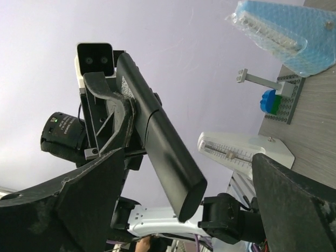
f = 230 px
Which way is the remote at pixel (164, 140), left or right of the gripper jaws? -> left
